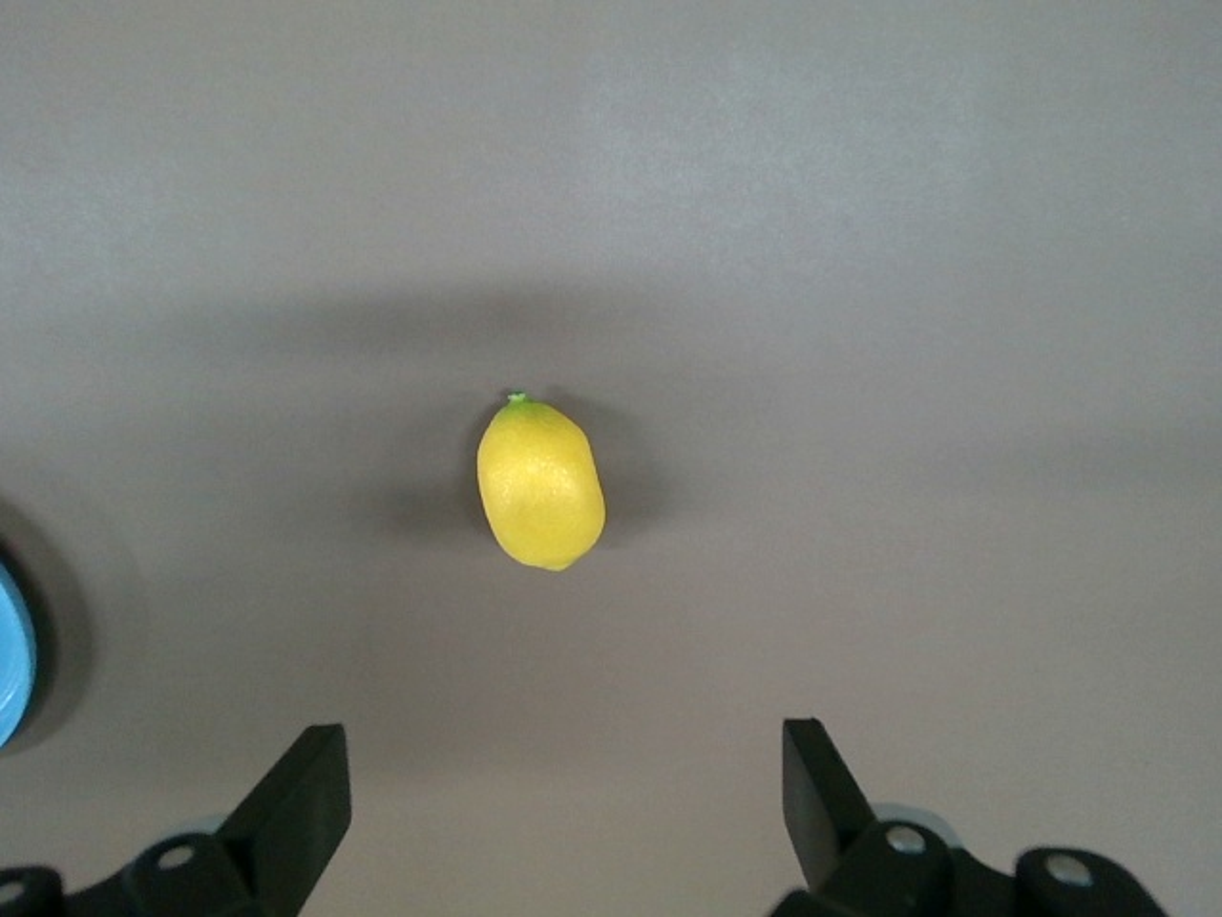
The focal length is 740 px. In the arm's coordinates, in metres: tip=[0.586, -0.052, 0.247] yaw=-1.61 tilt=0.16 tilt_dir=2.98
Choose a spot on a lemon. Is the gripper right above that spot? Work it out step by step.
Lemon: pixel (537, 472)
Spot straight below the gripper: (597, 461)
Gap right in the picture ≈ -0.028 m
Gap up in the picture ≈ 0.001 m
Picture right, in the arm's axes = (cos(yaw), sin(yaw)) = (cos(-1.61), sin(-1.61)) = (-0.039, -0.999)
Picture up, in the arm's axes = (-sin(yaw), cos(yaw)) = (0.999, -0.039)
Move = gap right · picture right + gap up · picture up = -0.028 · (-0.039, -0.999) + 0.001 · (0.999, -0.039) = (0.002, 0.028) m
Goal = tip + move = (0.586, -0.052) + (0.002, 0.028) = (0.588, -0.024) m
Length of the move = √(0.002² + 0.028²) = 0.028 m
Lined up (within 0.02 m)? 0.028 ≥ 0.02, so no
